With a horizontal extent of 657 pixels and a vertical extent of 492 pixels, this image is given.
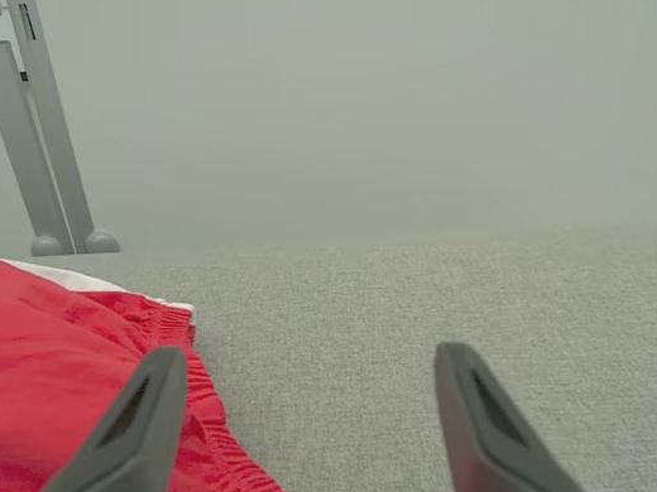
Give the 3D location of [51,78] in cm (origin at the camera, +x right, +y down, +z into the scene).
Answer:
(-30.8, -18.6, 69.3)

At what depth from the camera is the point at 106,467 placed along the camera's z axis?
0.078 m

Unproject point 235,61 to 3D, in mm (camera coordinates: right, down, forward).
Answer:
(-102, -200, 698)

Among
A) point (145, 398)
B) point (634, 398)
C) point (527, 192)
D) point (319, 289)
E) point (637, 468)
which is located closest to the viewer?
point (145, 398)

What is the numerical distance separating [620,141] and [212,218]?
496mm

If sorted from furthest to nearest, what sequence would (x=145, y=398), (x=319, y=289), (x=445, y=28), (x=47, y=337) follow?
1. (x=445, y=28)
2. (x=319, y=289)
3. (x=47, y=337)
4. (x=145, y=398)

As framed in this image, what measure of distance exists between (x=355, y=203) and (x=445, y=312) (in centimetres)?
44.2

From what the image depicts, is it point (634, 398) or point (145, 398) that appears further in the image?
point (634, 398)

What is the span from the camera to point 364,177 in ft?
2.521

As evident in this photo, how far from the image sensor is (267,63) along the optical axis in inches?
27.64

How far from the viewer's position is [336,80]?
2.347ft

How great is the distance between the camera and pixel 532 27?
70.9 cm

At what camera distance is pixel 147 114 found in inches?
28.19

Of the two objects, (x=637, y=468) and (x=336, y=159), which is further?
(x=336, y=159)

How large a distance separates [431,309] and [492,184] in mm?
468

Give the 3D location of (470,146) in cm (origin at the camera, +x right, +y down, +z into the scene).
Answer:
(16.6, -11.4, 76.3)

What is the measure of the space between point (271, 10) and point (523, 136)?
0.323 metres

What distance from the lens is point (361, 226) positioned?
0.798m

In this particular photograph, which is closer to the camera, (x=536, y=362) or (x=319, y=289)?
(x=536, y=362)

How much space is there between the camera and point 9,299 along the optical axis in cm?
21.4

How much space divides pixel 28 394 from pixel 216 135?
23.11 inches

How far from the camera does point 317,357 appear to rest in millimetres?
313

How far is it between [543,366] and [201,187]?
53.9 cm
